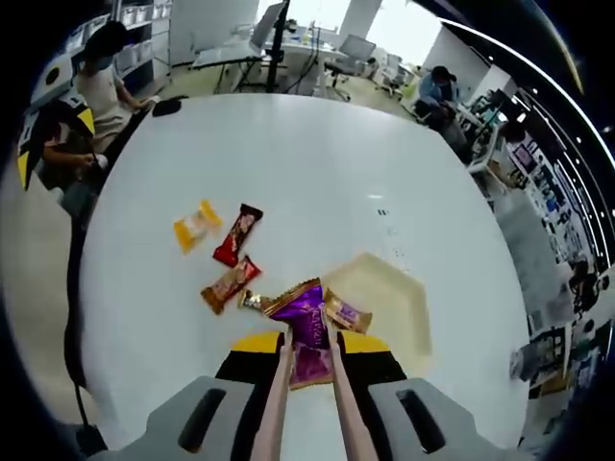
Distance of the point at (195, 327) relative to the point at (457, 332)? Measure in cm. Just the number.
44.9
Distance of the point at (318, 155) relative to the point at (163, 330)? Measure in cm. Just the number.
42.8
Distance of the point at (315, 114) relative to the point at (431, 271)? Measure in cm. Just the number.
50.1
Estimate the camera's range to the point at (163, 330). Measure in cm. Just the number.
19.5
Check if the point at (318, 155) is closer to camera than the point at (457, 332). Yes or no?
no
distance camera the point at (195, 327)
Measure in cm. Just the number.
21.2
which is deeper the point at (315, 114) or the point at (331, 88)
point at (331, 88)
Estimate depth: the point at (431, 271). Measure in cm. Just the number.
34.1
